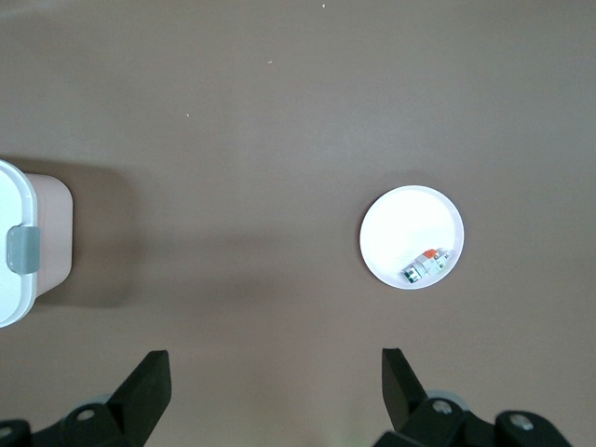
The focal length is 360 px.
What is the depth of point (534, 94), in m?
0.623
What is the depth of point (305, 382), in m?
0.676
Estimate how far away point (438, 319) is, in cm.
66.7
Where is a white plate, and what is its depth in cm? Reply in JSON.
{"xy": [413, 219], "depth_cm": 64.1}
